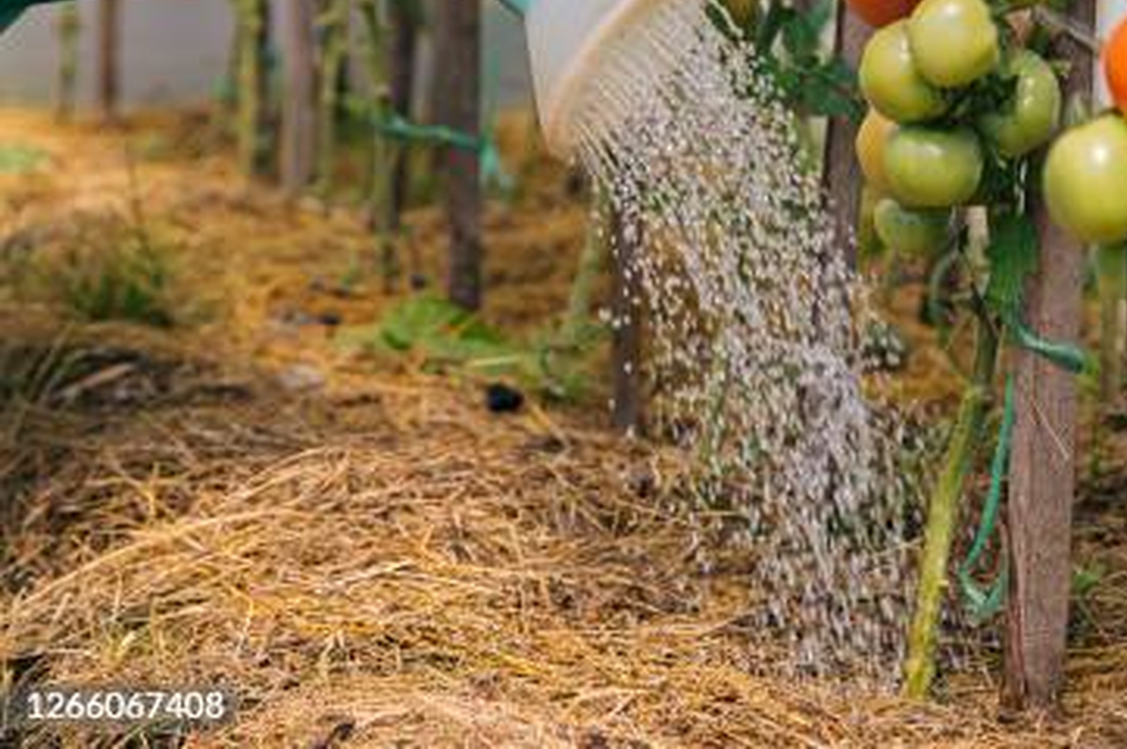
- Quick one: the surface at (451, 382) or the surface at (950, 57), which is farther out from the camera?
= surface at (451, 382)
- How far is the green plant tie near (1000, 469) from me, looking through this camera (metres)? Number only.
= 1.78
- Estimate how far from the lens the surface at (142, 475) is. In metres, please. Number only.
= 2.09
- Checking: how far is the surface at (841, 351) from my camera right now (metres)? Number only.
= 1.94
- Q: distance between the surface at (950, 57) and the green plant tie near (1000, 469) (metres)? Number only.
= 0.28
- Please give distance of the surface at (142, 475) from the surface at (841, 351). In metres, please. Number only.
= 0.45
